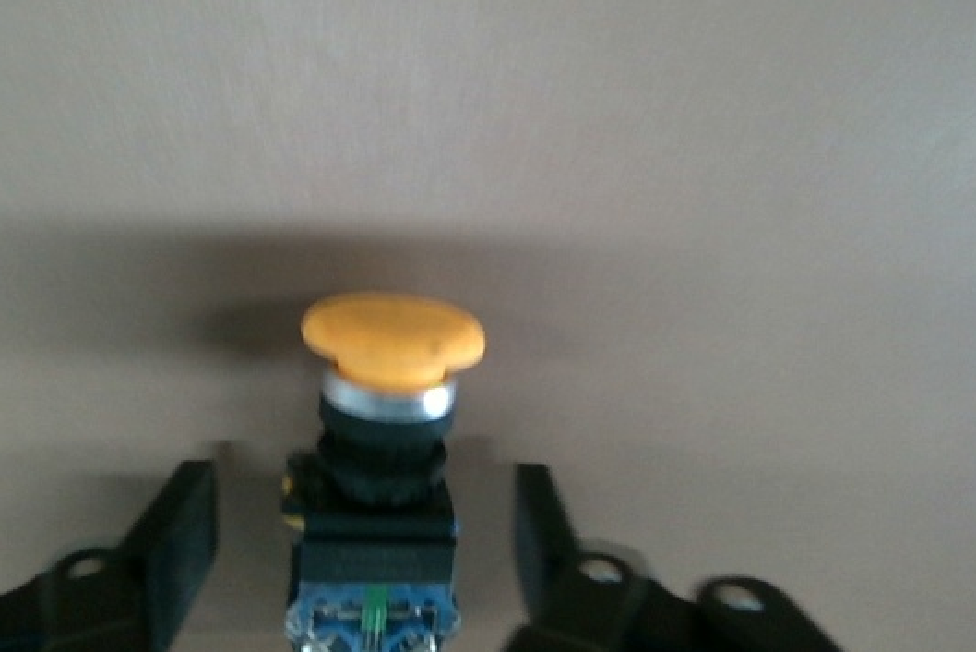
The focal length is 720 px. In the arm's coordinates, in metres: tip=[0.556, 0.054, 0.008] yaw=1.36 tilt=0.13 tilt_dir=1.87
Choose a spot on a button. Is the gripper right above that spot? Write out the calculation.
Button: at (380, 477)
Spot straight below the gripper: (369, 497)
Gap right in the image ~ 0.001 m
Gap up in the image ~ 0.013 m
Image right, in the arm's axes = (cos(yaw), sin(yaw)) = (cos(1.36), sin(1.36)) = (0.209, 0.978)
Image up, in the arm's axes = (-sin(yaw), cos(yaw)) = (-0.978, 0.209)
Move = gap right * image right + gap up * image up = 0.001 * (0.209, 0.978) + 0.013 * (-0.978, 0.209) = (-0.013, 0.004) m
New position = tip + move = (0.556, 0.054) + (-0.013, 0.004) = (0.543, 0.058) m
Distance to move = sqrt((-0.013)**2 + 0.004**2) = 0.014 m
Lined up (within 0.02 m)? 0.014 < 0.02, so yes
